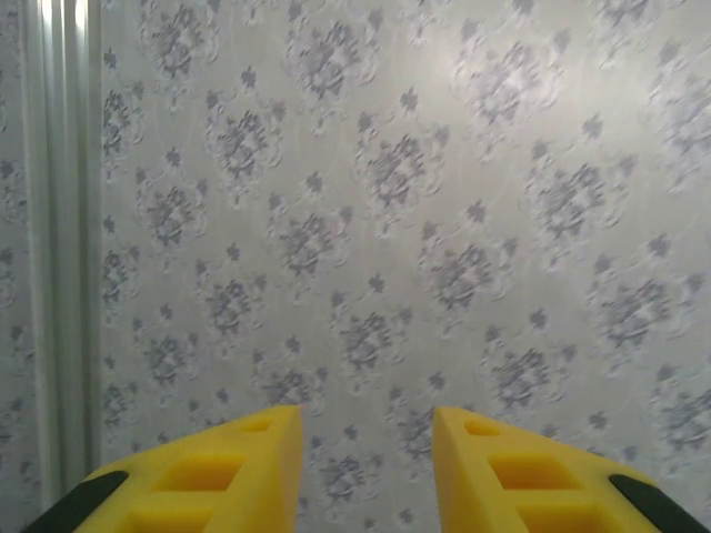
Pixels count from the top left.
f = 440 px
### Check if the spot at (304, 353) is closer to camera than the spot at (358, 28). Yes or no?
No

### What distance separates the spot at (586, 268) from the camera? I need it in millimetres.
About 287 mm

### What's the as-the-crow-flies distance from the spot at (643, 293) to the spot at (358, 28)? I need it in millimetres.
About 256 mm

